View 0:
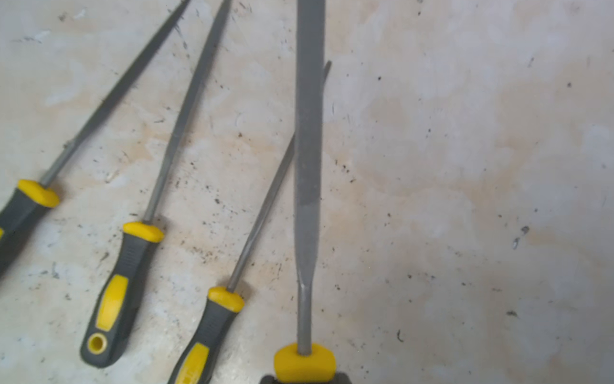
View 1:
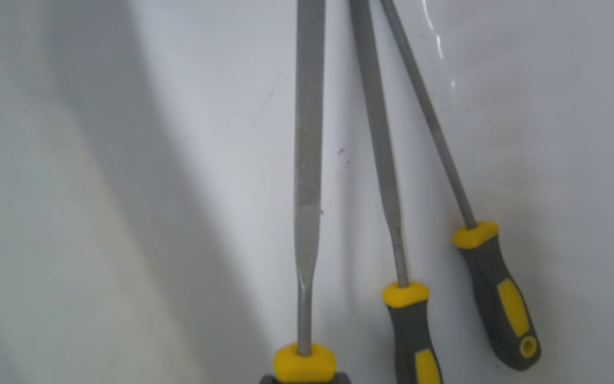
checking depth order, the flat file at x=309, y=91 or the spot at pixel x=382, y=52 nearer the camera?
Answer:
The flat file at x=309, y=91.
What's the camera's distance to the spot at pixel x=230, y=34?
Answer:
113 millimetres.
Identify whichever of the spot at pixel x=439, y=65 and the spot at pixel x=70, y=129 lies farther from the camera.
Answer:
The spot at pixel x=439, y=65.
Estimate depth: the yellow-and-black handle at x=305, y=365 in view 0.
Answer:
84 millimetres.
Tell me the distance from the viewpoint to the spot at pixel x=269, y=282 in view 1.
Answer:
119 millimetres.
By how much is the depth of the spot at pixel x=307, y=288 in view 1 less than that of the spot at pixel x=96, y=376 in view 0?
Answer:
54 millimetres.
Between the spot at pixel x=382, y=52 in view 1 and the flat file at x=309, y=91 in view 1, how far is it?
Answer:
44 millimetres.
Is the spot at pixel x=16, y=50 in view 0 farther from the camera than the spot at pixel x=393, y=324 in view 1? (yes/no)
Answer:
Yes.
